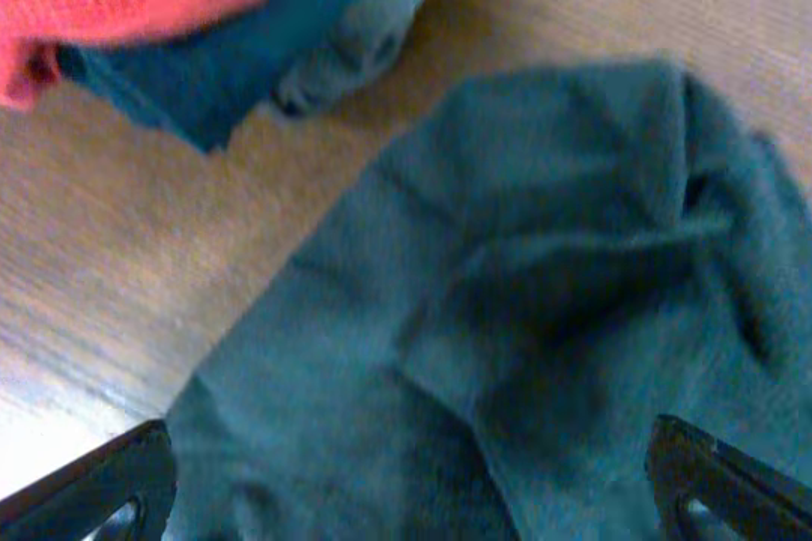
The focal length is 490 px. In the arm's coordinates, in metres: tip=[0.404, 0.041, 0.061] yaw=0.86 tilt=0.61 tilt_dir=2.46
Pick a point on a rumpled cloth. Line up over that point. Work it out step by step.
Rumpled cloth: pixel (536, 301)
Spot straight below the gripper: (414, 404)
Gap right in the picture ≈ 0.041 m
Gap up in the picture ≈ 0.035 m
Picture right, in the arm's axes = (cos(yaw), sin(yaw)) = (cos(0.86), sin(0.86)) = (0.652, 0.758)
Picture up, in the arm's axes = (-sin(yaw), cos(yaw)) = (-0.758, 0.652)
Move = gap right × picture right + gap up × picture up = 0.041 × (0.652, 0.758) + 0.035 × (-0.758, 0.652) = (0.000, 0.054) m
Target = tip + move = (0.404, 0.041) + (0.000, 0.054) = (0.404, 0.095) m
Distance to move = √(0.000² + 0.054²) = 0.054 m
Lined up before moving (within 0.02 m)? 0.054 ≥ 0.02, so no
